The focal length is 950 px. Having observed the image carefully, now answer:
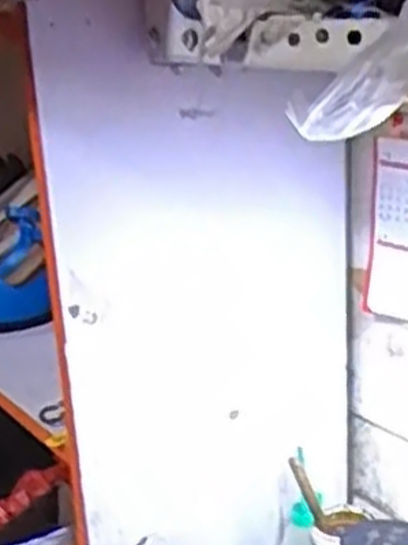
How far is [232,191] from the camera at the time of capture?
675 millimetres

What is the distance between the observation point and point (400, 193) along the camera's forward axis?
2.292ft

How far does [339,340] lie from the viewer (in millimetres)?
775

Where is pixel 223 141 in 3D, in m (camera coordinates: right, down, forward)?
(0.013, -0.086, 0.645)

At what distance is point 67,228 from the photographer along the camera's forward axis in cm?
60.9

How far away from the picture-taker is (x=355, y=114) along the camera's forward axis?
1.154ft

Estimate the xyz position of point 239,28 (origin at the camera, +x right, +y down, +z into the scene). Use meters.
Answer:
(0.019, -0.126, 0.514)

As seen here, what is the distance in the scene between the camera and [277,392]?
0.768 metres

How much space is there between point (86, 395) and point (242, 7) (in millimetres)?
302

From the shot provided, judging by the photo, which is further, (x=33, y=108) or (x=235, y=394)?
(x=235, y=394)

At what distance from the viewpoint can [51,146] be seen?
1.915ft

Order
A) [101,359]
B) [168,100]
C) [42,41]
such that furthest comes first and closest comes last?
[101,359], [168,100], [42,41]

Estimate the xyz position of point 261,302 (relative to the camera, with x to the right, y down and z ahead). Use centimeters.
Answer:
(4.5, 2.3, 73.7)

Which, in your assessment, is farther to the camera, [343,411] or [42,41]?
[343,411]

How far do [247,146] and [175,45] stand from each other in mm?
101

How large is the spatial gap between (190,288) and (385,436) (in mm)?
234

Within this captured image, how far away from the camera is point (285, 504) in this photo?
784 millimetres

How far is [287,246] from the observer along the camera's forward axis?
2.382 feet

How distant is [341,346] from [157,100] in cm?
27.1

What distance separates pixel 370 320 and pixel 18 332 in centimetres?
44.3

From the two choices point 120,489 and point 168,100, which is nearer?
point 168,100

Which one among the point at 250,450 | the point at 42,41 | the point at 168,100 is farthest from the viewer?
the point at 250,450

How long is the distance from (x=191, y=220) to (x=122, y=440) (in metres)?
0.176
